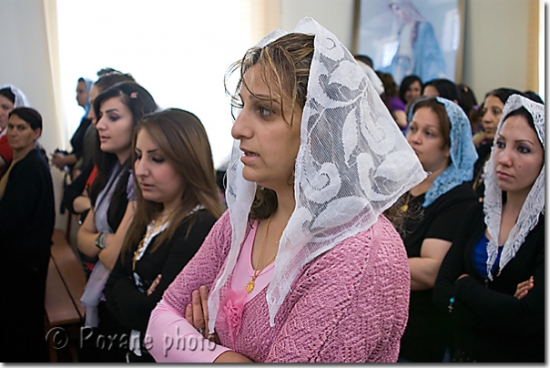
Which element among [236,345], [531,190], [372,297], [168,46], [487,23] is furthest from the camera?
[487,23]

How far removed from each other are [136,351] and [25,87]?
83 cm

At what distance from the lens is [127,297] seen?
127 centimetres

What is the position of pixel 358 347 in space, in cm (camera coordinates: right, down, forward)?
(13, 25, 73)

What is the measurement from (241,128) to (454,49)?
109 inches

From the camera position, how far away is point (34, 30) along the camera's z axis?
1.40 metres

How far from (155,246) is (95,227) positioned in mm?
498

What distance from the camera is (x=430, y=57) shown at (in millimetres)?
3369

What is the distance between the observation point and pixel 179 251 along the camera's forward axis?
4.09ft

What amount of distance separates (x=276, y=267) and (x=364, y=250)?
146 mm

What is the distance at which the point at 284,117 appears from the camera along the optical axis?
30.5 inches

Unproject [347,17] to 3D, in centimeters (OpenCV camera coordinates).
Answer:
(32, -74, 213)

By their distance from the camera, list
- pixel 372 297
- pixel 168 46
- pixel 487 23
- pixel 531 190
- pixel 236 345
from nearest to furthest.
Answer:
pixel 372 297, pixel 236 345, pixel 531 190, pixel 168 46, pixel 487 23

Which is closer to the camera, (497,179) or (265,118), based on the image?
(265,118)

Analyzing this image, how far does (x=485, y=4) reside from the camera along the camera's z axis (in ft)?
8.13

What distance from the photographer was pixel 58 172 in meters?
1.57

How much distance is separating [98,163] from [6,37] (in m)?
0.52

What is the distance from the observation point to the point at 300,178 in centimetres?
76

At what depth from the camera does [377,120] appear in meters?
0.80

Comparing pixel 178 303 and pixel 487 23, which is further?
pixel 487 23

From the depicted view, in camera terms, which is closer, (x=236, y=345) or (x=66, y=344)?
(x=236, y=345)

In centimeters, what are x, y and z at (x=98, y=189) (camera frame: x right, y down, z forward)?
(-63, 2, 171)

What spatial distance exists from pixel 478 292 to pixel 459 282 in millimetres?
76
